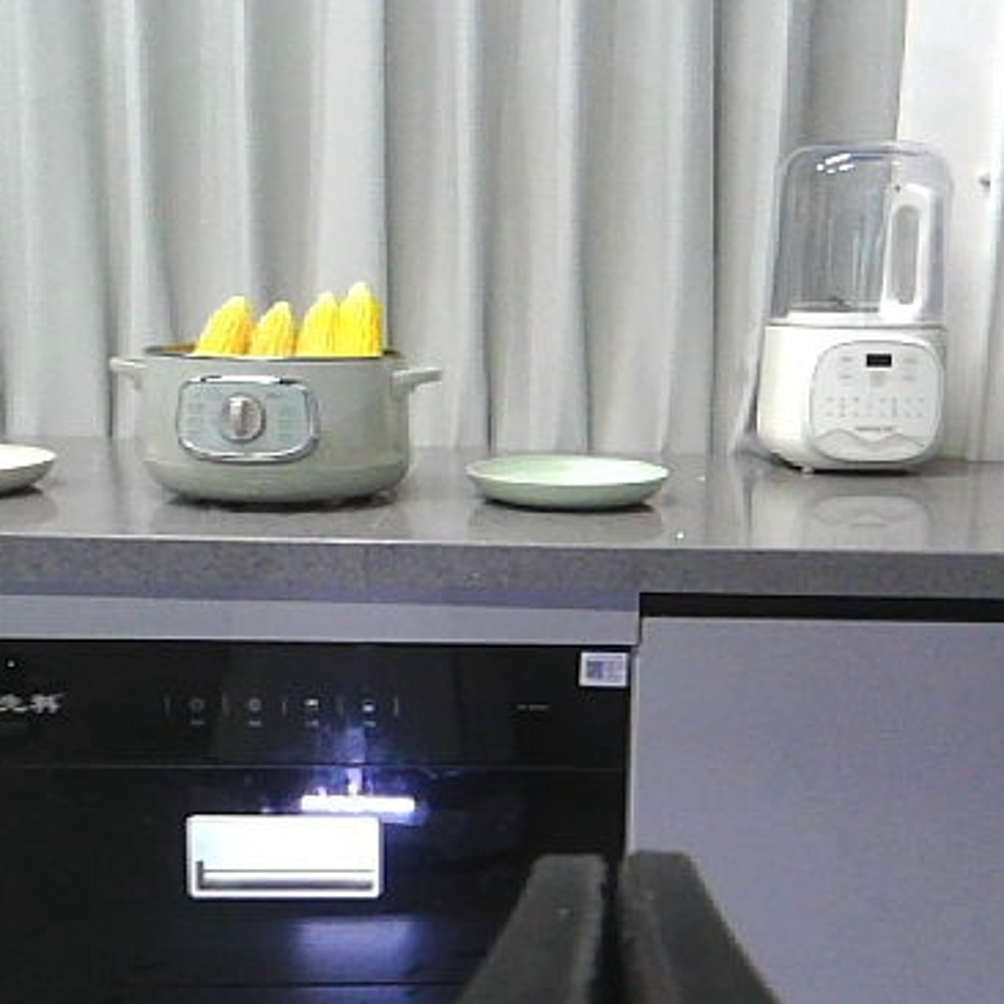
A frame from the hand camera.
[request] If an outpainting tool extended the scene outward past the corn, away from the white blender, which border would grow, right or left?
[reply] left
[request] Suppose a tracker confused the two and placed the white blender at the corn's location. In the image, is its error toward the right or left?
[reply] left
